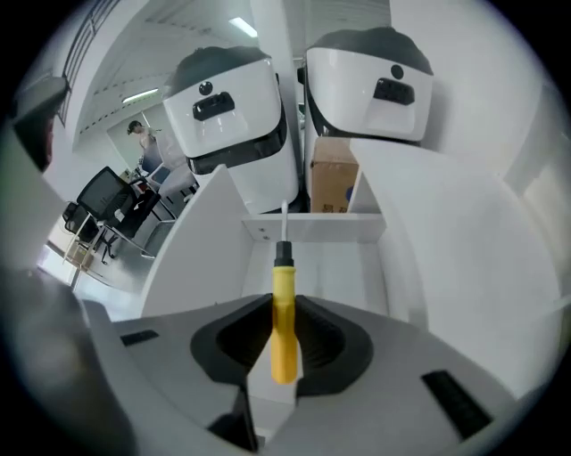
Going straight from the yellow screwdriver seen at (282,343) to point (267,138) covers 63 centimeters.
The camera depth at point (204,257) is 16 centimeters.
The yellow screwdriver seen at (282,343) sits 9 centimeters from the camera.
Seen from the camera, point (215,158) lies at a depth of 51 centimeters.
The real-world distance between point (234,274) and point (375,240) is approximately 30 centimeters.
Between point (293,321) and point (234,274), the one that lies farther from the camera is point (234,274).
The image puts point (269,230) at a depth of 27 centimeters.
